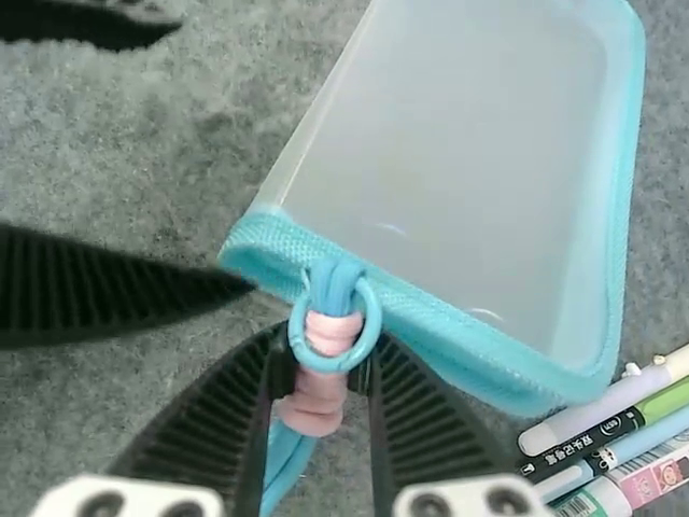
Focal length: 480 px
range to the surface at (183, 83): 22.6 cm
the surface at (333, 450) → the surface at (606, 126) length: 21.1 cm
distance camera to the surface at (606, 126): 25.2 cm
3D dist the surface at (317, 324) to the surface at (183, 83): 16.1 cm
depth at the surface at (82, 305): 9.3 cm
